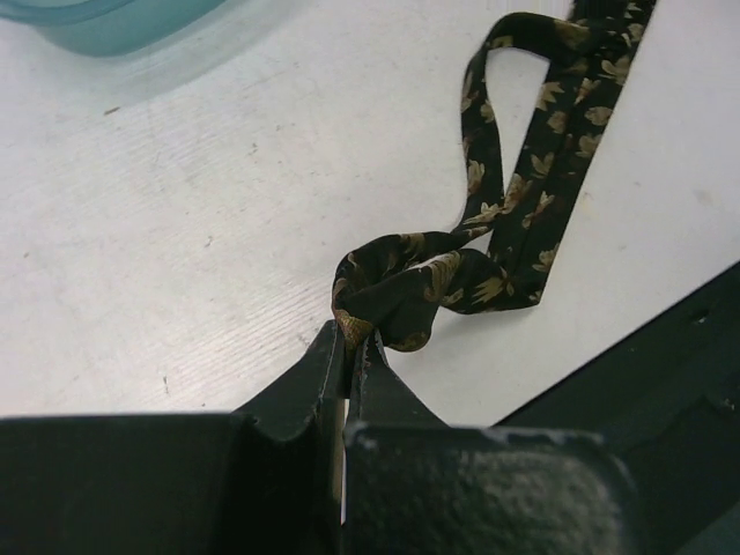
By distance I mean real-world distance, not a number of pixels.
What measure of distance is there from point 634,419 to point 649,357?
4.7cm

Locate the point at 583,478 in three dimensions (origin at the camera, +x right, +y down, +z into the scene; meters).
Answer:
(0.015, 0.013, 0.031)

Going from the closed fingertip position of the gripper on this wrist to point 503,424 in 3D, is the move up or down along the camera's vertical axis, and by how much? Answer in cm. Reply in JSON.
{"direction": "down", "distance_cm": 8.2}

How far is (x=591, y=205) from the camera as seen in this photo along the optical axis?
0.357 meters

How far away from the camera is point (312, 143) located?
35.0 cm

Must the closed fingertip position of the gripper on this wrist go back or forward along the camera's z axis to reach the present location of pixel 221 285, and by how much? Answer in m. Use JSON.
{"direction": "forward", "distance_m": 0.173}

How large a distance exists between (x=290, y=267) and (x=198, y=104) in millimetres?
149

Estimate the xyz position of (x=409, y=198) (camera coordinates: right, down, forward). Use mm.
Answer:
(32, -64, 347)

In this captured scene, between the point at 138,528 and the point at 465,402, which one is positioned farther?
the point at 465,402

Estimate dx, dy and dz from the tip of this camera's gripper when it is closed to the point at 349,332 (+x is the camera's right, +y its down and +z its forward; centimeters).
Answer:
(0.0, -0.3, -2.0)

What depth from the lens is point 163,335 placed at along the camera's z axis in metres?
0.312

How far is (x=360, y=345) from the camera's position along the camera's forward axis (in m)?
0.122

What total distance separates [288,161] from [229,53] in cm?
10.5

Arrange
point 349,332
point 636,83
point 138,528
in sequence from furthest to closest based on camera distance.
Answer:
point 636,83 → point 349,332 → point 138,528

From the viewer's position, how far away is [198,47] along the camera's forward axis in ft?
1.179

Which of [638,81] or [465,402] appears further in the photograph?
[638,81]

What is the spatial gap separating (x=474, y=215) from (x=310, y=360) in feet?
0.863

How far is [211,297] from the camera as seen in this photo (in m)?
0.320

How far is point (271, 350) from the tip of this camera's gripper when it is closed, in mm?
180

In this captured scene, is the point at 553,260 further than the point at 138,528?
Yes

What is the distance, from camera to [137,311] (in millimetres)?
314

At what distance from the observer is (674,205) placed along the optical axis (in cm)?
36.3

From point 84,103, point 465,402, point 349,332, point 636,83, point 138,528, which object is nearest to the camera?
point 138,528

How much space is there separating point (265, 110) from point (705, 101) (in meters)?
0.372

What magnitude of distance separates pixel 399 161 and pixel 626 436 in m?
0.261

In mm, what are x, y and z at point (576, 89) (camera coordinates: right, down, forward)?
(172, -159, 372)

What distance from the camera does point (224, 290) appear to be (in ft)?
1.056
